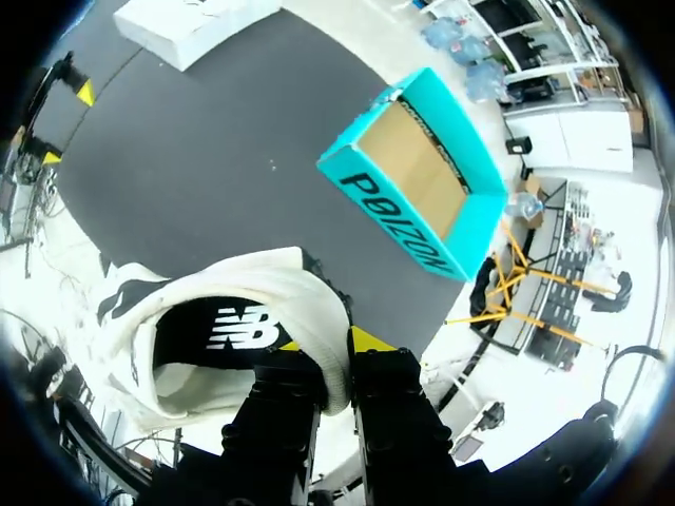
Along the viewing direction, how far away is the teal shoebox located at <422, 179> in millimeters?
I'd estimate 523 mm.
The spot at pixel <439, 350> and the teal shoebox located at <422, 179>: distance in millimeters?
Roughly 2063 mm in a straight line.
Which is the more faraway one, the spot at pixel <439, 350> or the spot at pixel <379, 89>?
The spot at pixel <439, 350> is further.
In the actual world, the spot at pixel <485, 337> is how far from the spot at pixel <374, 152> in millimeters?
Roughly 2737 mm.
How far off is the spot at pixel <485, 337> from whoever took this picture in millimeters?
Close to 2148 mm.
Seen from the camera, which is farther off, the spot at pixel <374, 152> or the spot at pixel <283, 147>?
The more distant is the spot at pixel <374, 152>.
